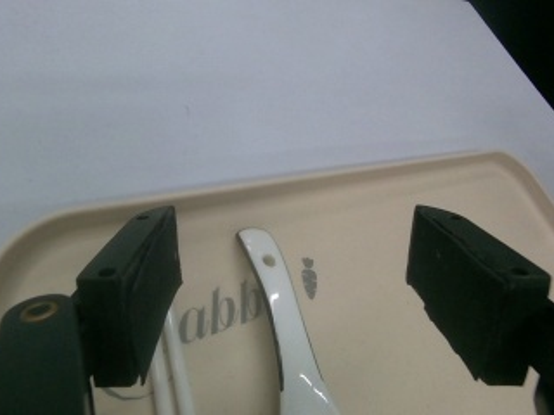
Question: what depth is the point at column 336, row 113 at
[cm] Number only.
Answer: 25.3

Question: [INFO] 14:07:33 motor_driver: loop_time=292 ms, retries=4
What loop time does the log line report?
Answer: 292 ms

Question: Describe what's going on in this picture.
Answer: A dark two-fingered gripper is open above a beige tray with rounded corners, which rests on a pale surface. A white spoon and a pair of thin white sticks lie in the tray. Grey lettering and a small carrot print are visible on the tray's surface.

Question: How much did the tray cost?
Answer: The photo doesn't show what the tray cost, so I can't tell.

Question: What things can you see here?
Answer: I can see a beige tray, a white spoon, two thin white sticks, a pale surface and dark gripper fingers.

